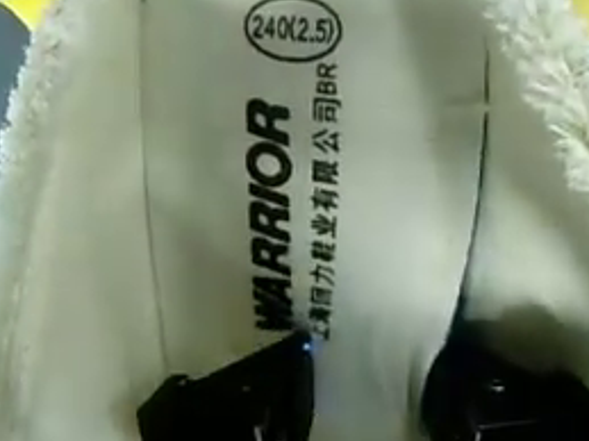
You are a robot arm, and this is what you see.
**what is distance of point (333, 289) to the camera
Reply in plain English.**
Roughly 0.096 metres from the viewpoint.

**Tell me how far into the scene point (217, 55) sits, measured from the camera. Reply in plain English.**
Approximately 0.085 metres.

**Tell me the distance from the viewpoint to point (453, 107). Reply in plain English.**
About 0.078 metres.

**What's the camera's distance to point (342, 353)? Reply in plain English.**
0.100 metres, roughly.

